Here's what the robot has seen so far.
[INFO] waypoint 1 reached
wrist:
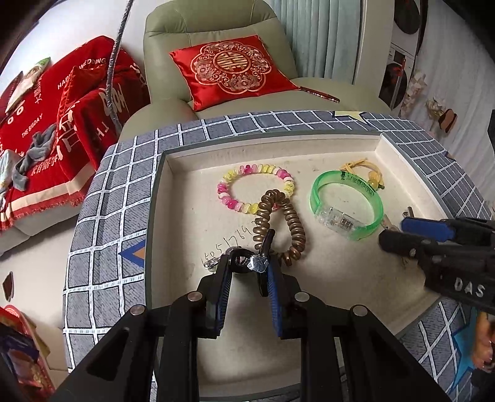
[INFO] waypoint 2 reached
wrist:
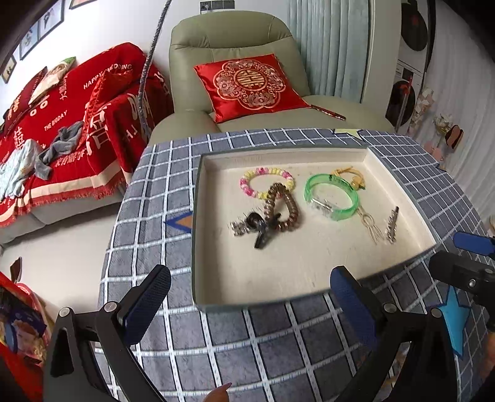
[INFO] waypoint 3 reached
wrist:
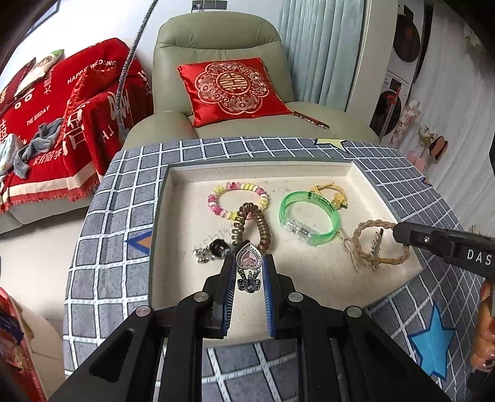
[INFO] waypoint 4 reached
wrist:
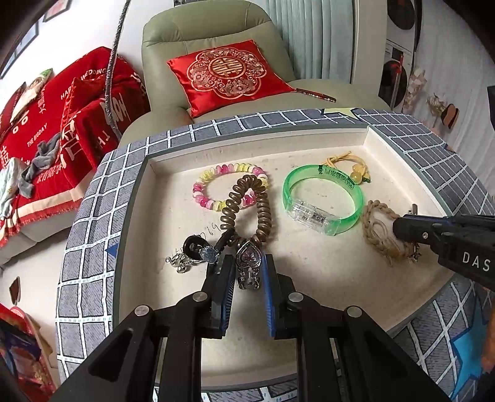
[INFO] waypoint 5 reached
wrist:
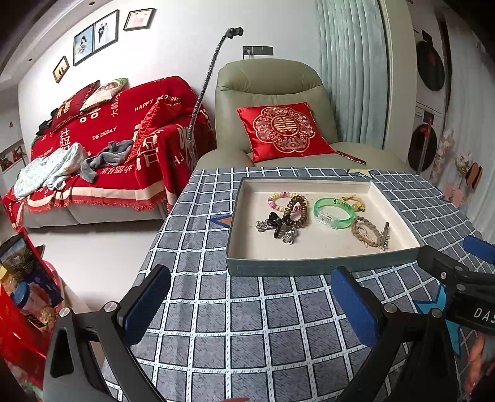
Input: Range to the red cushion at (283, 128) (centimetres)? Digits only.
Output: 85.7
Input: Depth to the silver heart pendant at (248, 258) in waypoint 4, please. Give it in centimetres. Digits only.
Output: 12.9
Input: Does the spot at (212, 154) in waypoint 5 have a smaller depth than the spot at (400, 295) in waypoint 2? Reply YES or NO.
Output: NO
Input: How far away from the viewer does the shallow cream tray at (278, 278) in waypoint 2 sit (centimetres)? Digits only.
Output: 17.4
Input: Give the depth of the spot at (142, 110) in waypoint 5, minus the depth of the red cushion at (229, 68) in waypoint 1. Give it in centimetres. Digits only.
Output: 60.1
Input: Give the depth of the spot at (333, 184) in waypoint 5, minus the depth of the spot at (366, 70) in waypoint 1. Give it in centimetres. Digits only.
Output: -30.0
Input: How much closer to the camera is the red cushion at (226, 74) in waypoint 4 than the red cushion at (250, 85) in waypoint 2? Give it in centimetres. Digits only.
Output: 9.3
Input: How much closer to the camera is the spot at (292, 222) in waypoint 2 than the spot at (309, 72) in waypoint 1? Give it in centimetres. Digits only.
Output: 64.2
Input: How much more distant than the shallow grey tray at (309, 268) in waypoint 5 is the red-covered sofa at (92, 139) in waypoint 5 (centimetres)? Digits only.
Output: 95.9
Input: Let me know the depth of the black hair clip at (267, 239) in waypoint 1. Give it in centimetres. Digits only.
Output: 12.9
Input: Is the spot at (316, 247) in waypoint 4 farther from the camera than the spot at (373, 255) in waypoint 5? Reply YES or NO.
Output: NO
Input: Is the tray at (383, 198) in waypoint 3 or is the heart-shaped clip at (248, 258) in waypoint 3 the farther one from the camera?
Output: tray
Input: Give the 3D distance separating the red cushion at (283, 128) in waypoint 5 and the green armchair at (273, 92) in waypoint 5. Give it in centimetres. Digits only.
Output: 36.2
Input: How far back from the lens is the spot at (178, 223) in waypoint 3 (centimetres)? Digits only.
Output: 20.6
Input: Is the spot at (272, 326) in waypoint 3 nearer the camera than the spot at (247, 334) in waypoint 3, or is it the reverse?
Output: spot at (272, 326) in waypoint 3
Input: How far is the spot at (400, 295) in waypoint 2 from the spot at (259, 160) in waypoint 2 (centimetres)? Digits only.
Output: 26.6
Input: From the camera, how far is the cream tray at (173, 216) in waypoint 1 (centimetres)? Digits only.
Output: 16.2
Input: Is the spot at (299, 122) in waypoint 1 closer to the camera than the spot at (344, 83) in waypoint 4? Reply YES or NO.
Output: YES
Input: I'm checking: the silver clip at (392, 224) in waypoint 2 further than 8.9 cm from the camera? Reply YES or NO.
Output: YES
